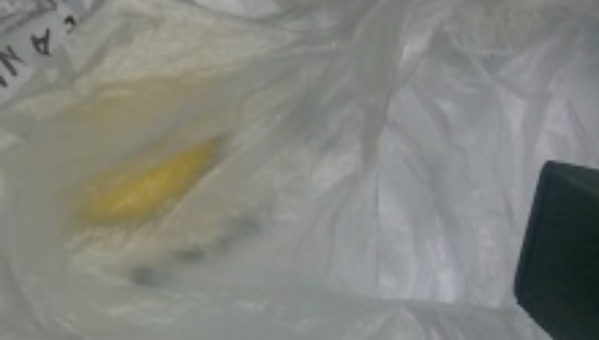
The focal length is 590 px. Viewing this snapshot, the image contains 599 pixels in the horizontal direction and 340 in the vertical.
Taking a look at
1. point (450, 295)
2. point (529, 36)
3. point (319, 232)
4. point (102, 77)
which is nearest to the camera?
point (102, 77)

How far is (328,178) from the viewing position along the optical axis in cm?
17.6

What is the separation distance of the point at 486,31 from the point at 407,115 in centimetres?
5.8

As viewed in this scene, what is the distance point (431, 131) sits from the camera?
1.111 ft

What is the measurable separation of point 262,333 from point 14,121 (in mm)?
74

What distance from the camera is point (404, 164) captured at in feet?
1.14

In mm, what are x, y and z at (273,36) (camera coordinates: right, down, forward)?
(-7, -33, 150)

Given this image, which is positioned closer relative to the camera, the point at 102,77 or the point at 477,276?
the point at 102,77

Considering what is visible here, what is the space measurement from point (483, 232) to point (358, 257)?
0.14 metres

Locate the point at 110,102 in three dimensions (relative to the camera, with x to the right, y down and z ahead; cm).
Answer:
(-4.2, -1.5, 12.7)

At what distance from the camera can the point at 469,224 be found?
0.33 meters

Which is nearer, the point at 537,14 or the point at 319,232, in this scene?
the point at 319,232

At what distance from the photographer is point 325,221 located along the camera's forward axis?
0.18 m

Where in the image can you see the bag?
(205,148)

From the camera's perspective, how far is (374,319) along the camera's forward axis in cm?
14.7

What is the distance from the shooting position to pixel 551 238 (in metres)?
0.09

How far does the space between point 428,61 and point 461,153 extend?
0.05m

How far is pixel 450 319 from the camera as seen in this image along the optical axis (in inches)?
6.34
